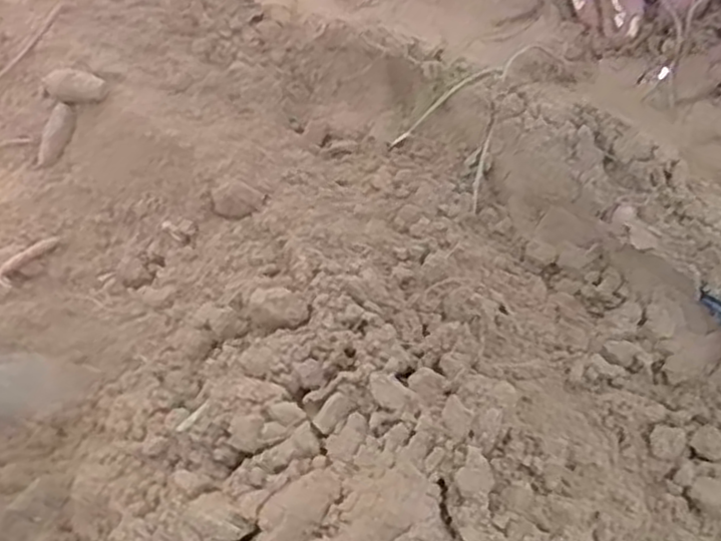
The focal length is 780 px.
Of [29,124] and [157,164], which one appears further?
[29,124]

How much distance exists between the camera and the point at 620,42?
3.634 ft

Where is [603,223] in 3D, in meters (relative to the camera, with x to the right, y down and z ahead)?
(0.298, -0.057, 0.929)

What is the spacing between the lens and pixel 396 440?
0.66 meters

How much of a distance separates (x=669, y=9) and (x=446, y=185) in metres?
0.40

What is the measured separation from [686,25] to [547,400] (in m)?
0.59

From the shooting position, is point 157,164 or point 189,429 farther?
point 157,164

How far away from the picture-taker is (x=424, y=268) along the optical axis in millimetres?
870

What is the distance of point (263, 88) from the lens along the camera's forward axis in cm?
115.9

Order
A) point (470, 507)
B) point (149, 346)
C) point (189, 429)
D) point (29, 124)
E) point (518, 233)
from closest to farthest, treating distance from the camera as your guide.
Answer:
point (470, 507)
point (189, 429)
point (149, 346)
point (518, 233)
point (29, 124)

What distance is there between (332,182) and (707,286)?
48.8 cm

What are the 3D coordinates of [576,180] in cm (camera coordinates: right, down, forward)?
(27.1, -11.3, 95.3)

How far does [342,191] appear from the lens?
1019mm

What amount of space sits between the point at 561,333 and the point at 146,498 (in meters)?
0.47

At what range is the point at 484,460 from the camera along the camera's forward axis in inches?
24.57

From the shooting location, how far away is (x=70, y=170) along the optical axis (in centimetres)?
115.7

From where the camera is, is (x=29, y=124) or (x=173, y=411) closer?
(x=173, y=411)

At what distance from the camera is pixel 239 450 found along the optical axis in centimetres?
67.8

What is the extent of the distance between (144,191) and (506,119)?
1.634ft

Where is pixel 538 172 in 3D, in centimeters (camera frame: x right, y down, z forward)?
(23.5, -12.9, 100.2)

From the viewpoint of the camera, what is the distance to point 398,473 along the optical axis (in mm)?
644

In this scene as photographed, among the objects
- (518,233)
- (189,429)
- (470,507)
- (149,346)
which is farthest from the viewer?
(518,233)

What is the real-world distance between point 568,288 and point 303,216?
34.2 centimetres
